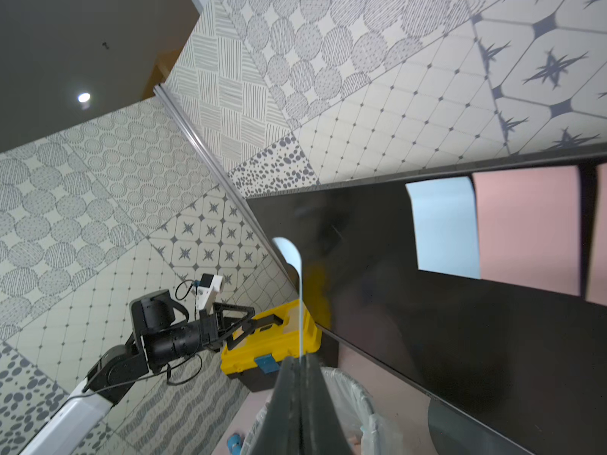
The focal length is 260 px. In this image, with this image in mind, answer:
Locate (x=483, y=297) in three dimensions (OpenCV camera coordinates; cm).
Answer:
(16.2, 5.8, 23.6)

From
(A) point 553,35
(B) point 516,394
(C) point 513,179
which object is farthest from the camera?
(A) point 553,35

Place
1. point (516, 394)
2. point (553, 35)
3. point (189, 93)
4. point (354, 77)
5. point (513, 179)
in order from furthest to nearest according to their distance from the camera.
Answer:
point (189, 93)
point (354, 77)
point (553, 35)
point (516, 394)
point (513, 179)

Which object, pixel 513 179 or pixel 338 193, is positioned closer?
pixel 513 179

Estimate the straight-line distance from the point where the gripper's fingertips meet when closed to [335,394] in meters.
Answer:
0.43

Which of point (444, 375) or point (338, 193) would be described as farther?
point (444, 375)

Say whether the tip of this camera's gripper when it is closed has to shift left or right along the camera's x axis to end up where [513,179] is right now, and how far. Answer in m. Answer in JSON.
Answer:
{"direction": "right", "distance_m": 0.136}

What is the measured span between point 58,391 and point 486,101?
108.8 centimetres

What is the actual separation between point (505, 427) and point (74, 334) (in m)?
0.90

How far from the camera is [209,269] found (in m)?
0.91

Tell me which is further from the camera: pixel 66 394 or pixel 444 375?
pixel 66 394

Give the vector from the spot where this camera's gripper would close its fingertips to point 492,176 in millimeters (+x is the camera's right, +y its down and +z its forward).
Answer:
(129, -81, 79)

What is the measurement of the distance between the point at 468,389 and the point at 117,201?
901 mm

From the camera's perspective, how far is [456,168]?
195 mm

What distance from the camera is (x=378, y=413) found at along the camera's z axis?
0.36m

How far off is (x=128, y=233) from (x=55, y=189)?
0.19 meters

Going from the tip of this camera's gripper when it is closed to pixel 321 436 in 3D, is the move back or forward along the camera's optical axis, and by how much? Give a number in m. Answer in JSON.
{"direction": "back", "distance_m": 0.034}

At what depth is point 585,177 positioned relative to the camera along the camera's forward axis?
0.14m

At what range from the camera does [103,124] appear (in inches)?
28.71

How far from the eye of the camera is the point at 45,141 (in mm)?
639

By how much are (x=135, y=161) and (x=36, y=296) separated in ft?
1.35

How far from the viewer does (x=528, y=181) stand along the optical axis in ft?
0.53

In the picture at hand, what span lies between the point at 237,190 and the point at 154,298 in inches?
22.57

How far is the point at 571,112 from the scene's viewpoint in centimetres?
38.0

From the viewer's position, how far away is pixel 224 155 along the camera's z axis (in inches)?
35.49

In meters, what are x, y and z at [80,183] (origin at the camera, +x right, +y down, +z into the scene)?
(-0.614, -0.114, 0.680)

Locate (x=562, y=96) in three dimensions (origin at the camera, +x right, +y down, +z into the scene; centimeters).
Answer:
(37.5, -17.7, 37.5)
